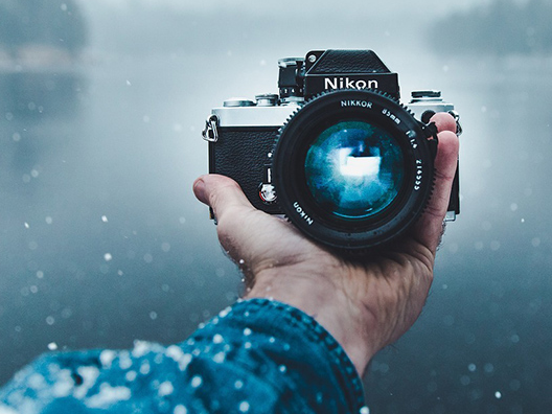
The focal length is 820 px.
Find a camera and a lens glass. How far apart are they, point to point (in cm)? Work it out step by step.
Camera: at (334, 148), depth ≈ 44.0 cm
Lens glass: at (353, 169), depth ≈ 44.1 cm
Difference in the image plane ≈ 1.5 cm
Depth difference = 44.1 − 44.0 = 0.1 cm
Distance = √(difference in the image plane² + depth difference²) = √(1.5² + 0.1²) = 1.5 cm
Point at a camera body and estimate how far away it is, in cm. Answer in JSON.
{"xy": [298, 92], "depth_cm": 56.7}
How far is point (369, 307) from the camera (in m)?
0.410
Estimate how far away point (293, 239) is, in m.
0.430
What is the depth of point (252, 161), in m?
0.535
